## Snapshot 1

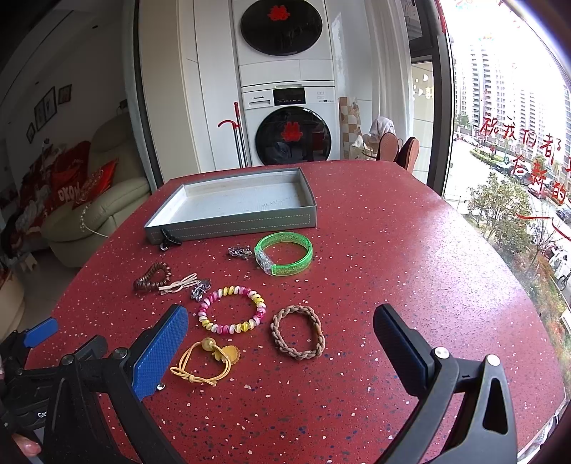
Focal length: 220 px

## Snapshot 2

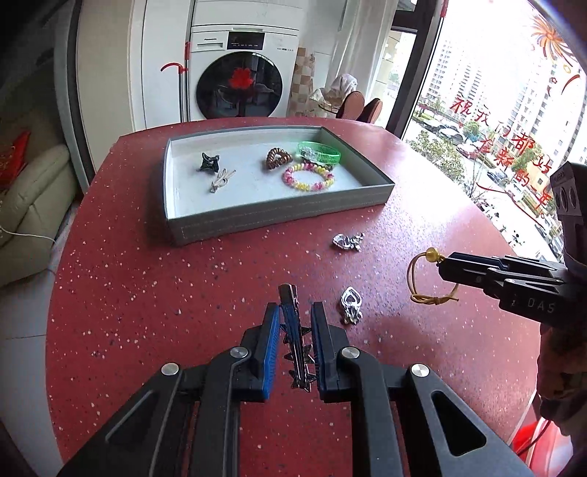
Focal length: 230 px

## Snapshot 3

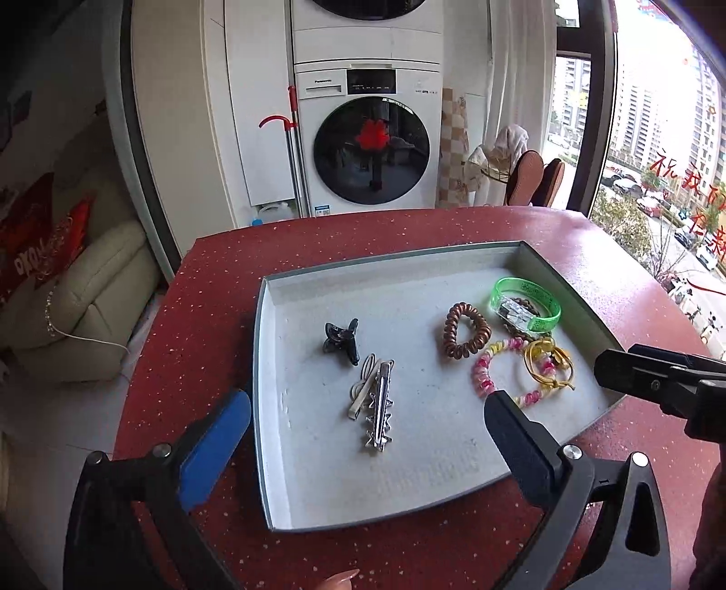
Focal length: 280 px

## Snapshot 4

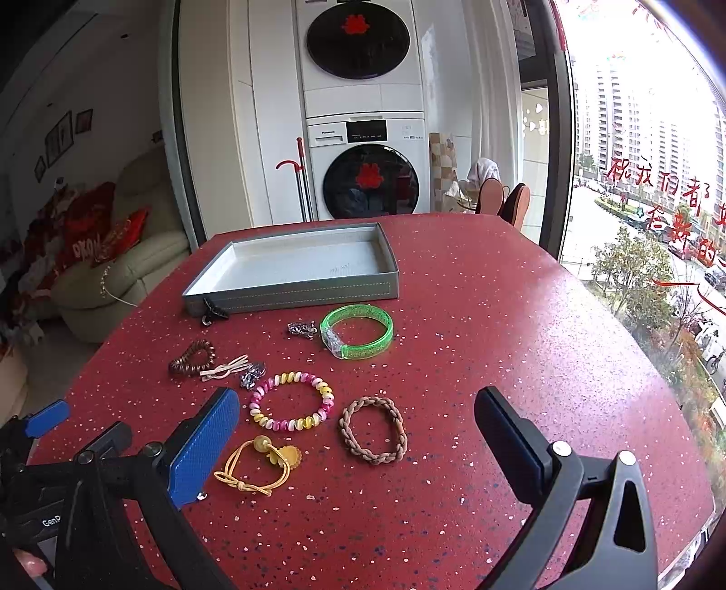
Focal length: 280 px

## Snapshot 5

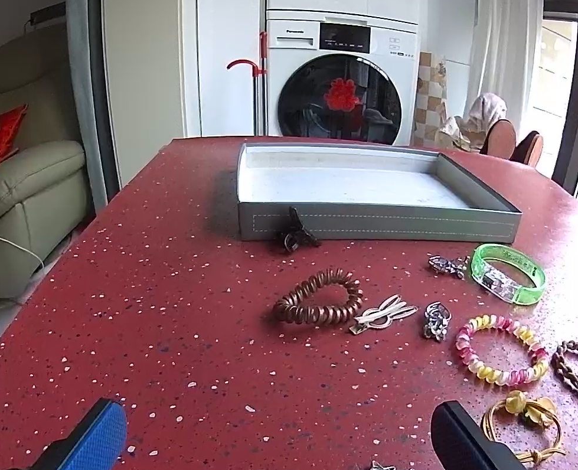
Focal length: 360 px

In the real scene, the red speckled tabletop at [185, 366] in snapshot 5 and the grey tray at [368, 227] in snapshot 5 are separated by 0.203 m, point to point.
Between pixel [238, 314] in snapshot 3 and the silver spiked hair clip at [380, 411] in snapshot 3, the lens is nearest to the silver spiked hair clip at [380, 411] in snapshot 3.
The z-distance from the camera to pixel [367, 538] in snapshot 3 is 0.126 m.
